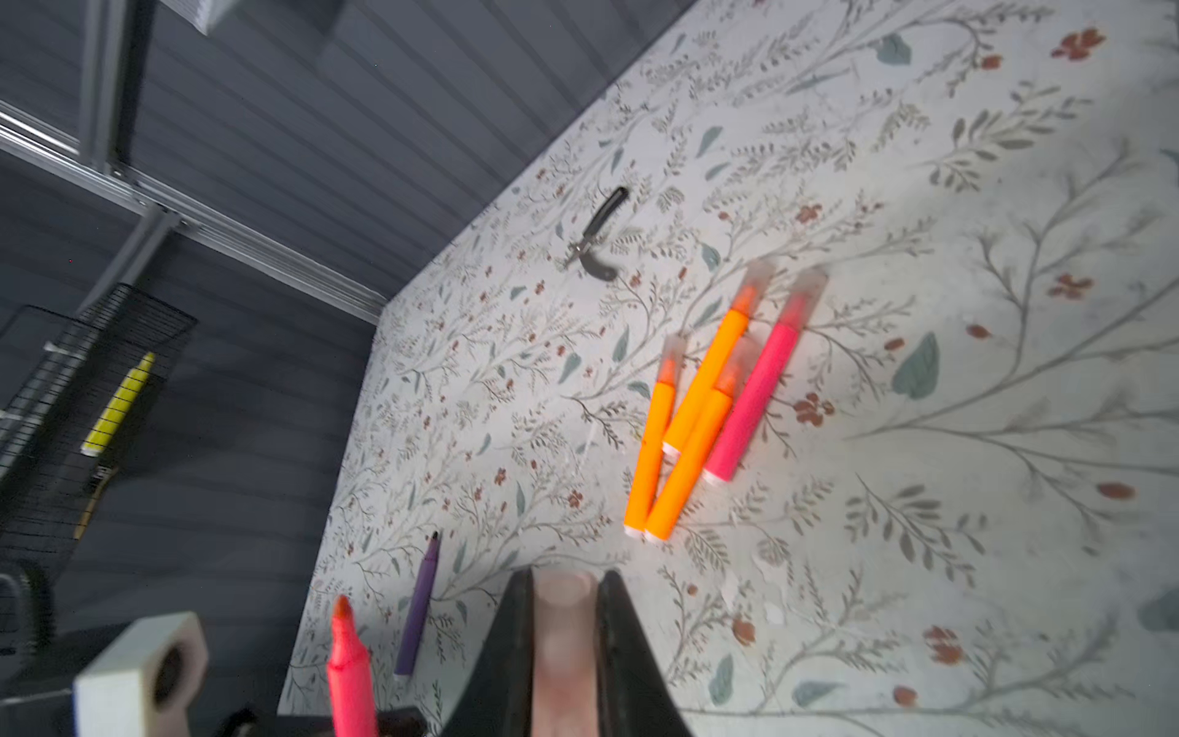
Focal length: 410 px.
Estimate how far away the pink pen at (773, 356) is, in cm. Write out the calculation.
Real size ~ 13.8 cm
Edge pixels: (712, 484), (817, 267)
Size in pixels = sqrt((817 - 712)**2 + (484 - 267)**2) = 241 px
Distance = focal length * real size / size in pixels = 410 * 13.8 / 241 = 23.5 cm
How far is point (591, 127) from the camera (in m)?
0.527
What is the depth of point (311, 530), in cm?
70.2
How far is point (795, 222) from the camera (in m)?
0.277
